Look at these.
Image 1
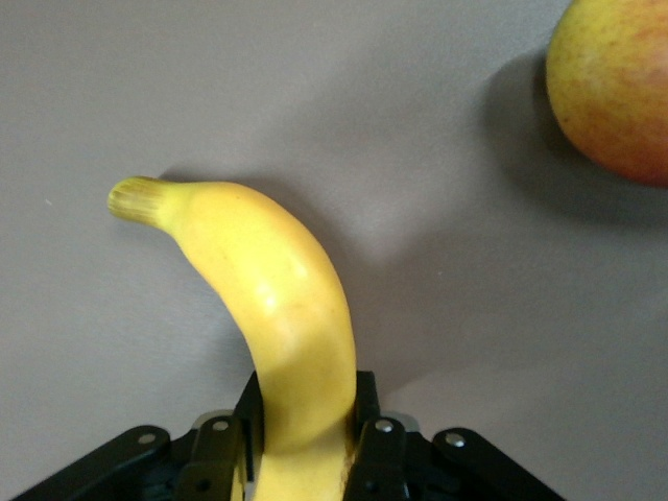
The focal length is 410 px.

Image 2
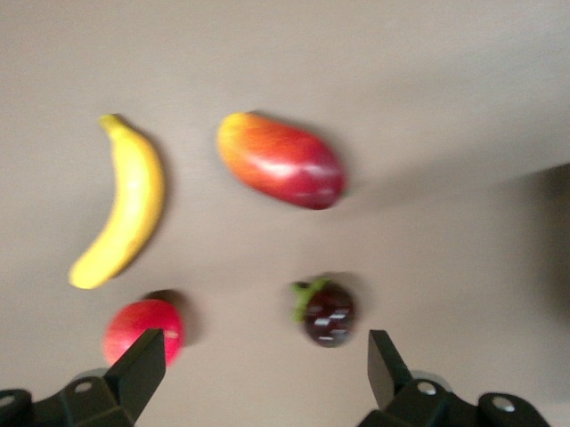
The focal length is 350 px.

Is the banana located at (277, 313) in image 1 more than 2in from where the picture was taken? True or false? True.
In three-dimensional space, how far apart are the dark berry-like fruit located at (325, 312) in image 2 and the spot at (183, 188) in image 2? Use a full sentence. Going straight from the dark berry-like fruit located at (325, 312) in image 2 to the spot at (183, 188) in image 2 covers 7.5in.
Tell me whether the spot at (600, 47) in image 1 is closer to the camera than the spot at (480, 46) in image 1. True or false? True.
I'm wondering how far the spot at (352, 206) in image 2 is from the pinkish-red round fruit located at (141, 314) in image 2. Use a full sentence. As the crow flies, the pinkish-red round fruit located at (141, 314) in image 2 to the spot at (352, 206) in image 2 is 9.4in.
